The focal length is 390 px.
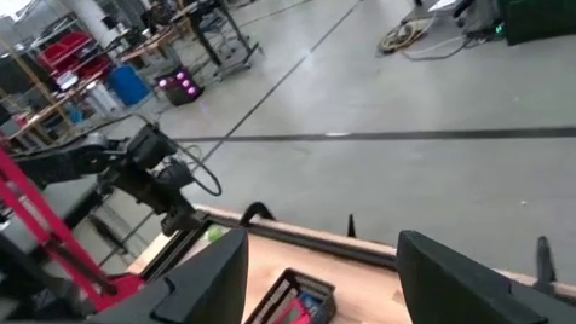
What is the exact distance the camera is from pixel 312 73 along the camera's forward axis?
4207 mm

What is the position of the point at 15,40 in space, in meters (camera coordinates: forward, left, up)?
(5.150, 3.561, 1.584)

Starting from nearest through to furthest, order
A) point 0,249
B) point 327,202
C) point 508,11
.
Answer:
point 0,249, point 327,202, point 508,11

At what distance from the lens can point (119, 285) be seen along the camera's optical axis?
0.402 meters

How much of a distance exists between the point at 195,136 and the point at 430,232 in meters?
3.175

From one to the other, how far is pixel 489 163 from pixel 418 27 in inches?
88.50

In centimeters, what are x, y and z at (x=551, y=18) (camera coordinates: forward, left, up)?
(257.2, -170.9, 93.0)

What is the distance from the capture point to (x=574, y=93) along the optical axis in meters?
2.103

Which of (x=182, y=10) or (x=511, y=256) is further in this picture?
(x=182, y=10)

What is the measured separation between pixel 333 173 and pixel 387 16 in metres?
2.669

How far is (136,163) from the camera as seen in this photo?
2.298 feet

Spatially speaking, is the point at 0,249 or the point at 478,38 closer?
the point at 0,249

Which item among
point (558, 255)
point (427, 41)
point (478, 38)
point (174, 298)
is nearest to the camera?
point (174, 298)

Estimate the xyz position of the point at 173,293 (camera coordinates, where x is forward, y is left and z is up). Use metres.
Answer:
(0.067, 0.020, -0.023)

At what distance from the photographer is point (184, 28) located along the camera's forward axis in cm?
555.6

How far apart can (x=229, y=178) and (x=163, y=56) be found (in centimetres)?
343.5

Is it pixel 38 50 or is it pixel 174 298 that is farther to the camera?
pixel 38 50

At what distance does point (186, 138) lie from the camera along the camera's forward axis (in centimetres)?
452.7

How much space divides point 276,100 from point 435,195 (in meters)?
2.397

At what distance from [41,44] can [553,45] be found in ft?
18.963

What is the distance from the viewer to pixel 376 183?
7.600ft

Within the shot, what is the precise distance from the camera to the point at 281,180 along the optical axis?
9.322 feet

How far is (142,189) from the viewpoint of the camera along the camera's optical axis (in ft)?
2.379
